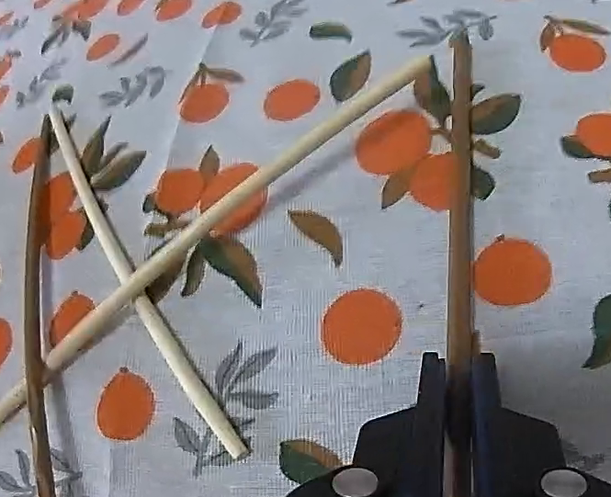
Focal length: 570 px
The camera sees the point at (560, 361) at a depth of 12.4 cm.
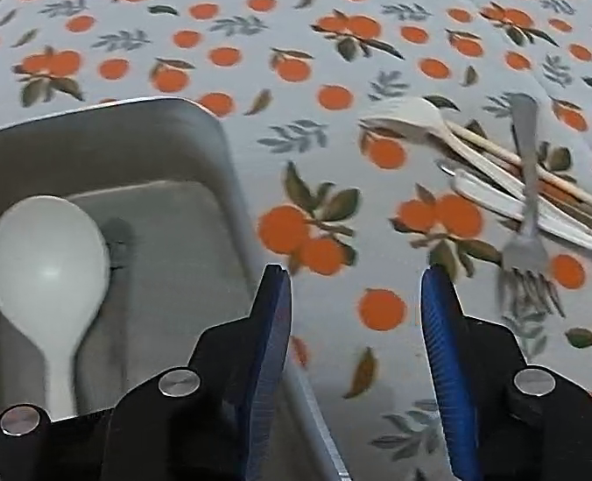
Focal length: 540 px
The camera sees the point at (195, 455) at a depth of 7.4 cm.
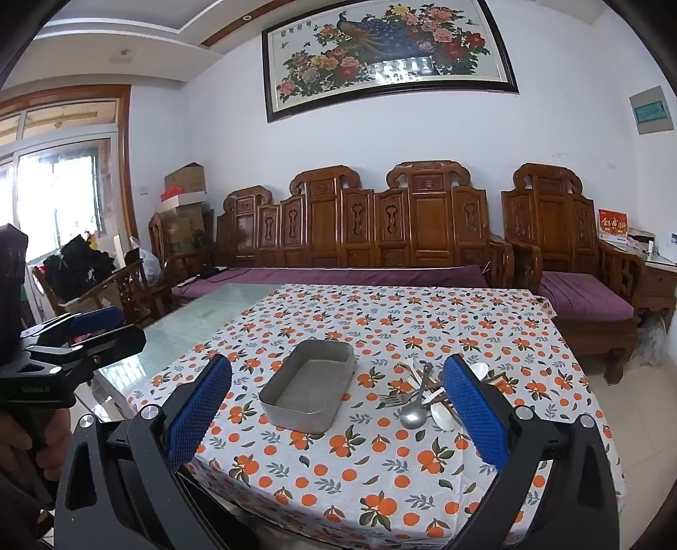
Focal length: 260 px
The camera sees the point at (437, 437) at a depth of 33.5 cm.
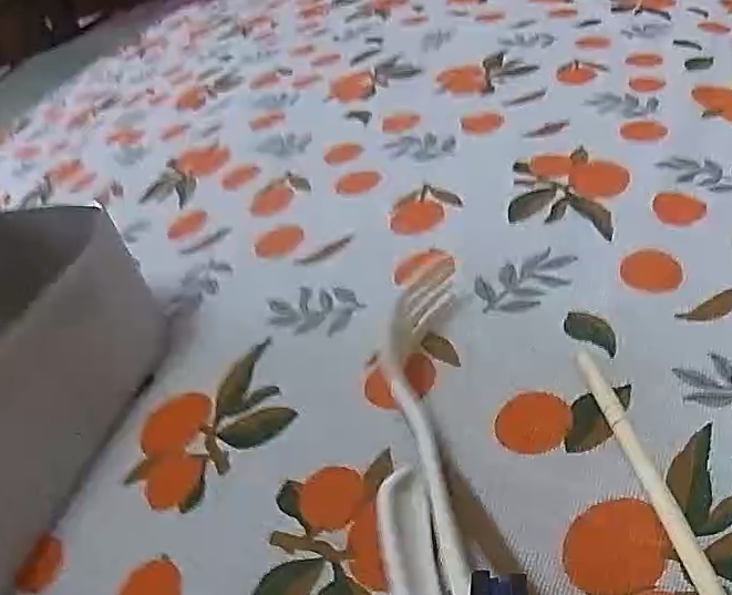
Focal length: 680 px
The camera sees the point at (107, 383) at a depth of 21.8 cm.
